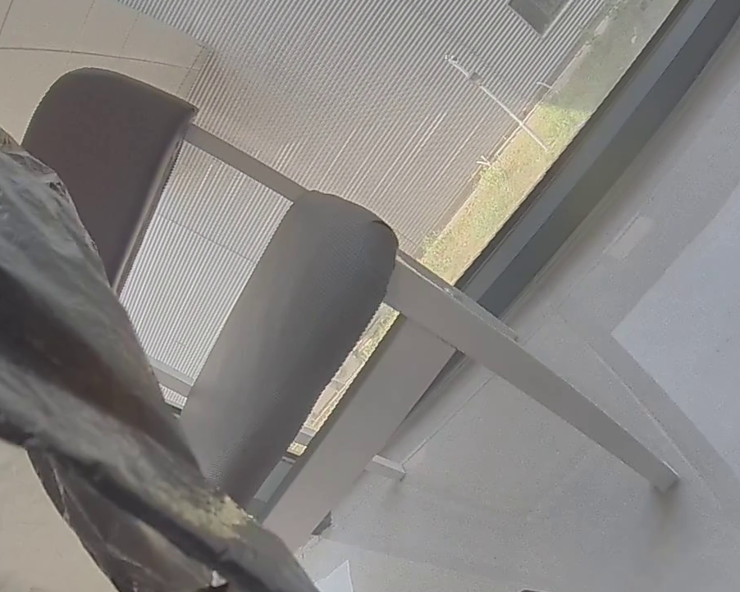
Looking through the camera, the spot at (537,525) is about four hundred ninety-one millimetres away.
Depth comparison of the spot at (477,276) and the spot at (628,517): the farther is the spot at (477,276).
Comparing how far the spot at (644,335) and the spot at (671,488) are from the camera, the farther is the spot at (644,335).
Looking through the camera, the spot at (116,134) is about four hundred sixty-one millimetres away.
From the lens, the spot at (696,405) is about four hundred twelve millimetres away.
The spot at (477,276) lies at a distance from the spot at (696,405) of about four hundred thirty-six millimetres.
